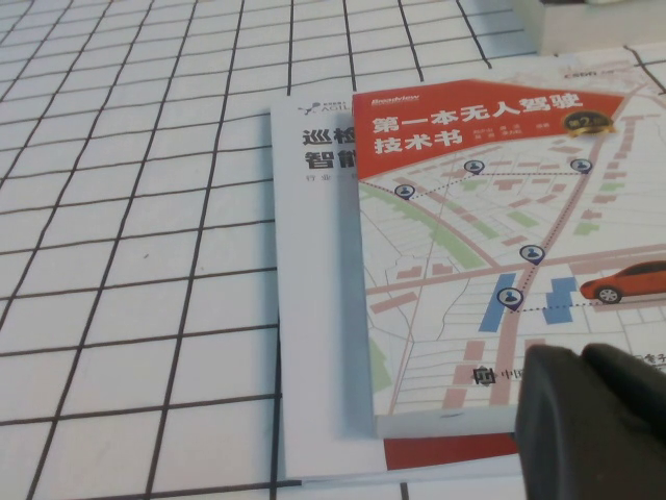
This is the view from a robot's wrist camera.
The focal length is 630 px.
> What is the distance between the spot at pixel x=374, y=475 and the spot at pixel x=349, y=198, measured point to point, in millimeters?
172 mm.
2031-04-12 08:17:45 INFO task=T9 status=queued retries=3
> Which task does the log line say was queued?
T9
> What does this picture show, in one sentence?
It shows a book with a map on its cover resting on another white publication, on a white surface with black grid lines, with a dark gripper at the lower right.
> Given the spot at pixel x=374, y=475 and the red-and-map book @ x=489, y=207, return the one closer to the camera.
The spot at pixel x=374, y=475.
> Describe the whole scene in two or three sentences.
Two printed publications with Chinese text lie stacked on a white surface marked with a grid of black lines. The top one is a book with a red banner and a street map showing an orange-red car, and the one beneath is mostly white. Part of a pale object shows at the top right, and a dark gripper reaches in at the bottom right.
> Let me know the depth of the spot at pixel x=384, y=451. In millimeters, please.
250 mm.
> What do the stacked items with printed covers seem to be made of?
Paper and card
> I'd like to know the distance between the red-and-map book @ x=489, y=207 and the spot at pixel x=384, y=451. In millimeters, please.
142 mm.
